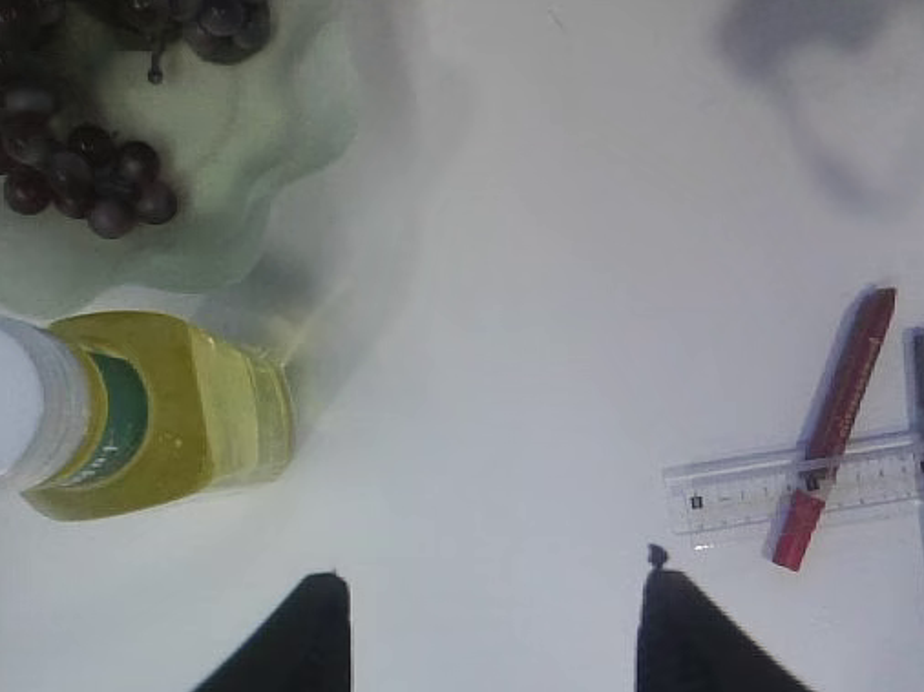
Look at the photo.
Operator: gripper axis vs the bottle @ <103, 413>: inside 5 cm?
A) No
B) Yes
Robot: A) No
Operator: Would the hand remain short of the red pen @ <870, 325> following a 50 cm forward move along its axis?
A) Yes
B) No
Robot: B) No
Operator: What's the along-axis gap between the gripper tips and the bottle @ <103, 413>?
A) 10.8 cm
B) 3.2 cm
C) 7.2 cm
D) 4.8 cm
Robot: A) 10.8 cm
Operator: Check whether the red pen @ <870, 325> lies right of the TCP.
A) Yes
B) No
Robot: A) Yes
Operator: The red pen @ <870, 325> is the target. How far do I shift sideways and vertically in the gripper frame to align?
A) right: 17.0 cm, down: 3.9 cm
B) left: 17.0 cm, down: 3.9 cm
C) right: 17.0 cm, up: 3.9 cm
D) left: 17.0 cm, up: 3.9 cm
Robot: A) right: 17.0 cm, down: 3.9 cm
